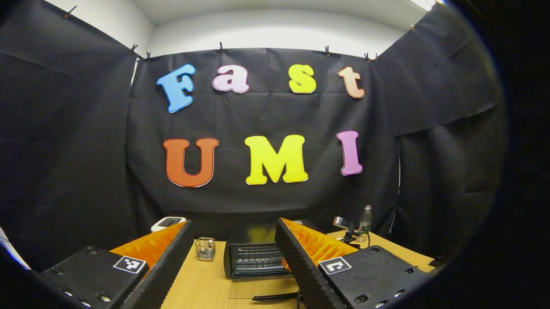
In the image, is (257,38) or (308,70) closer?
(308,70)

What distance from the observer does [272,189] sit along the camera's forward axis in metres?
0.91

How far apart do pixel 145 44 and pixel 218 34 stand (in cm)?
86.1

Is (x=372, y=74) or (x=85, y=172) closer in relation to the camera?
(x=85, y=172)

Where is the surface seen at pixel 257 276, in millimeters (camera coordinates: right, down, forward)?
(-28, 456, 467)

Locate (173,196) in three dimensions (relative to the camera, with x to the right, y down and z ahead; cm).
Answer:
(-50.9, 25.9, 80.9)

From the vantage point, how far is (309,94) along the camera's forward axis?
1051 mm

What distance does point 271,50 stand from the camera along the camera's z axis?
1.05m

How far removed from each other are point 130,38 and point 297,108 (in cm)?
180.9

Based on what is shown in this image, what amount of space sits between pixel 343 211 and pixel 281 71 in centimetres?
102.1

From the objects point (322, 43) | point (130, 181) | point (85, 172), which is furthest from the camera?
point (322, 43)

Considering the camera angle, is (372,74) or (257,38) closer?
(372,74)

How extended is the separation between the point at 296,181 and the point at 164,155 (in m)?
0.72

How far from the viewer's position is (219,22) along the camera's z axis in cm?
135.4

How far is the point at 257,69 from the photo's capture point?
1006 millimetres

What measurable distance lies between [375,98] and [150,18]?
250.6cm

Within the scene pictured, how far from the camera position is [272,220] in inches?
34.31

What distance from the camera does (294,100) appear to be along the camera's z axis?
1.02 metres

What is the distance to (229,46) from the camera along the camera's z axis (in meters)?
1.06

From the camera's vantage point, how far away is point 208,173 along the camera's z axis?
0.86 metres

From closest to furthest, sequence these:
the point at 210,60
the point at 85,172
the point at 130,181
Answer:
the point at 85,172, the point at 130,181, the point at 210,60

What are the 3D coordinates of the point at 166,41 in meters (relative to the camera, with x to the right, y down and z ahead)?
(-1.025, -1.302, 1.236)

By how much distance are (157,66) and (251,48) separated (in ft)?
2.15
